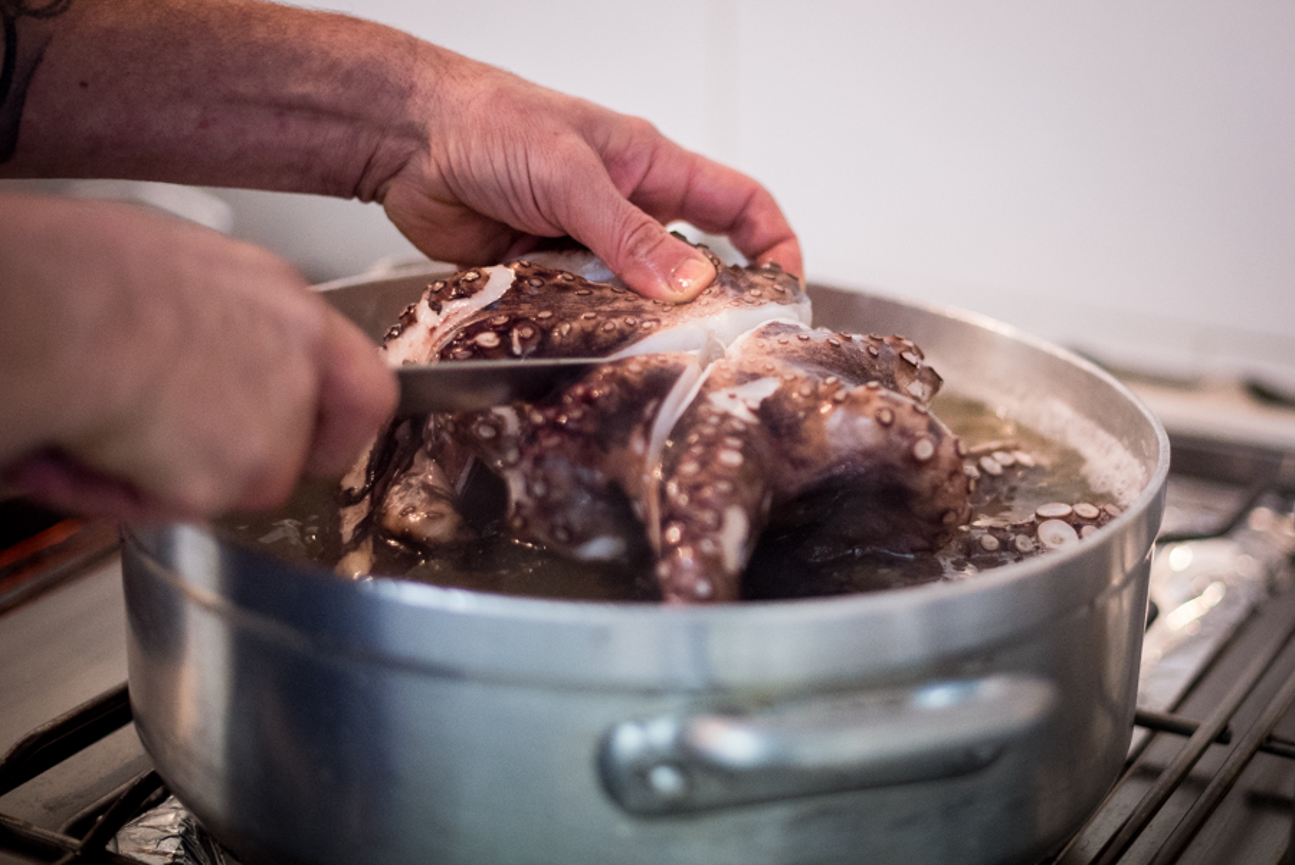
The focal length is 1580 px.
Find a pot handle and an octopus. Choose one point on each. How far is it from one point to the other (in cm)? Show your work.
Pot handle: pixel (819, 743), depth ≈ 51.2 cm
Octopus: pixel (661, 428), depth ≈ 63.7 cm
Offset across the image ≈ 11.4 cm
Depth offset = 63.7 − 51.2 = 12.5 cm
Total distance = √(offset across the image² + depth offset²) = √(11.4² + 12.5²) = 16.9 cm
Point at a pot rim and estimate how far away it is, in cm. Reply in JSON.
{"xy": [678, 625], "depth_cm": 51.3}
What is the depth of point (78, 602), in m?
0.85
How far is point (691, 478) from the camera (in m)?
0.61
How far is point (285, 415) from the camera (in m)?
0.52
